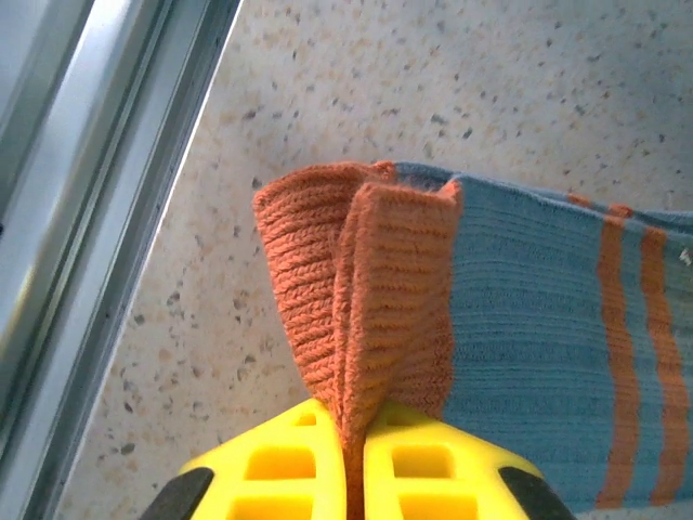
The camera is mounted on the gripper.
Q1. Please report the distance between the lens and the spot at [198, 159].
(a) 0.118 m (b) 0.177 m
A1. (a) 0.118 m

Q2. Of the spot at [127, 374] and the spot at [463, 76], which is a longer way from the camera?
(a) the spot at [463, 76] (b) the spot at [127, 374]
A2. (a) the spot at [463, 76]

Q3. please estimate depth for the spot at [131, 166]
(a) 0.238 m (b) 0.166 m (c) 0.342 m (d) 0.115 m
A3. (d) 0.115 m

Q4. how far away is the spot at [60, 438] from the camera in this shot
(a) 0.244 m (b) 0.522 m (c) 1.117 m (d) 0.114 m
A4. (d) 0.114 m

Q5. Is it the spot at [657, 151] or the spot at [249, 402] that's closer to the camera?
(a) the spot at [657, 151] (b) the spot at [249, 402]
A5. (b) the spot at [249, 402]

